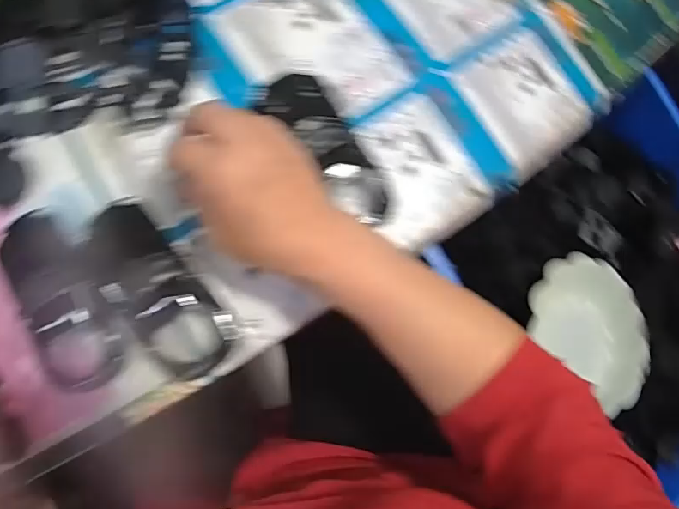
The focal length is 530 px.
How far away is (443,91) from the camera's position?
41.2 centimetres

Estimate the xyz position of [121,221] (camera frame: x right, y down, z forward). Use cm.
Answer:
(-15.2, -2.2, 34.7)

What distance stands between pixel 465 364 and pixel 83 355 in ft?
0.822

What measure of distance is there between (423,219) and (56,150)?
28.1 cm

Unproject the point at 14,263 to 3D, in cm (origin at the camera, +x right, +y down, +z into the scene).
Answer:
(-23.0, 1.2, 32.6)

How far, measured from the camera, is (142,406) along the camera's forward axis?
0.341 m

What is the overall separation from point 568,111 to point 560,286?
322 millimetres

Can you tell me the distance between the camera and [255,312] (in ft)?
1.197

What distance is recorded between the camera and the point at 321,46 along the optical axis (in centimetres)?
40.2

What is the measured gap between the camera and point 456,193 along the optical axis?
400mm

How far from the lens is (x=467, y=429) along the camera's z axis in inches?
12.04

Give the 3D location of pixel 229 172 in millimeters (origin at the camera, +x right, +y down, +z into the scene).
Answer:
(-61, -45, 287)

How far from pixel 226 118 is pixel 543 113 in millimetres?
279

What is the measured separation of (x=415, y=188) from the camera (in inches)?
15.48

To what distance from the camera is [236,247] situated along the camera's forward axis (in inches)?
11.64

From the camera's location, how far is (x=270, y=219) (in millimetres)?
287
